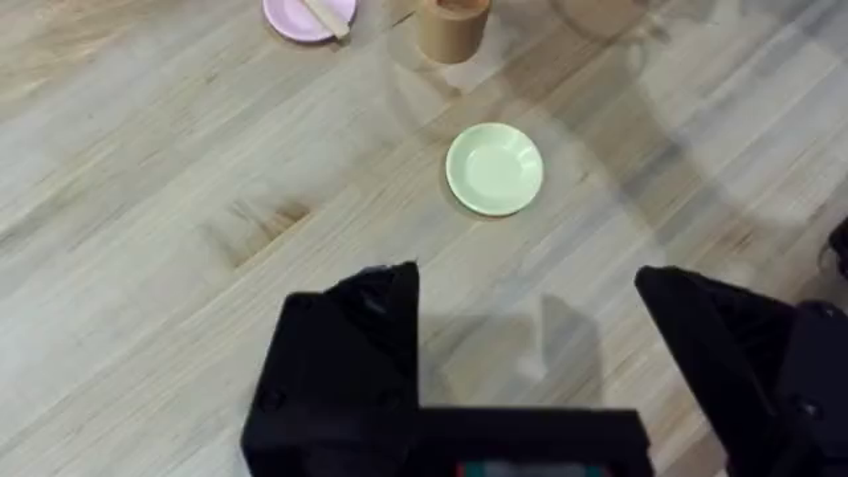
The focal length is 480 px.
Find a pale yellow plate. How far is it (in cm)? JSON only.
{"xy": [496, 170], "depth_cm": 39.8}
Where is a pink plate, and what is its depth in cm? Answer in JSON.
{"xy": [293, 20], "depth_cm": 42.0}
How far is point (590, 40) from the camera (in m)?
0.43
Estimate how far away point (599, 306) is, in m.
0.38
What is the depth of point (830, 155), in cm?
42.1
